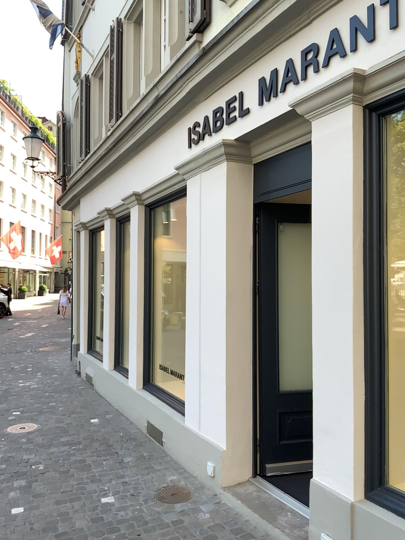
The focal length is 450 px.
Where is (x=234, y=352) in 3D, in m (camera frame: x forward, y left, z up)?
(3.49, -0.24, -0.65)

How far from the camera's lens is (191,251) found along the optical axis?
148 inches

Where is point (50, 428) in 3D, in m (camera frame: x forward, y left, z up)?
(4.98, 1.68, -1.76)

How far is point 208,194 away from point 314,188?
125 centimetres

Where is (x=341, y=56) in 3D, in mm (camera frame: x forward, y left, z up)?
(2412, -739, 1130)

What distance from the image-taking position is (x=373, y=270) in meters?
2.35

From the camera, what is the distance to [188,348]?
375 cm

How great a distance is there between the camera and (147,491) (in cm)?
348

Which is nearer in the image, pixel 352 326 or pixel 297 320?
pixel 352 326

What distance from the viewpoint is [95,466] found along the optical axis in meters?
3.97

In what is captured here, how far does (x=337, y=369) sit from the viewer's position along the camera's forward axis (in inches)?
94.8

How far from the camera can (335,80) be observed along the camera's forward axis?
2.35 m

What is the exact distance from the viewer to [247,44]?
3023mm

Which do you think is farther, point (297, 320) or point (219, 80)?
point (297, 320)

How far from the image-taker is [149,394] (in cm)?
486

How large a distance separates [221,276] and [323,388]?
132cm

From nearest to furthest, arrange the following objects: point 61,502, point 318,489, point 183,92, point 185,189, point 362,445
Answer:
1. point 362,445
2. point 318,489
3. point 61,502
4. point 183,92
5. point 185,189

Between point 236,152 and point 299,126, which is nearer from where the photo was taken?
point 299,126

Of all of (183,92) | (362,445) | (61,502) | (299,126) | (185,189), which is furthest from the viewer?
(185,189)

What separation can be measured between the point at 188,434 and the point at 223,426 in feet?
1.83

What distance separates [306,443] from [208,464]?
2.63 ft

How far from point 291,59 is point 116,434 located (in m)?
3.93

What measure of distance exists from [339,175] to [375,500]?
169 cm
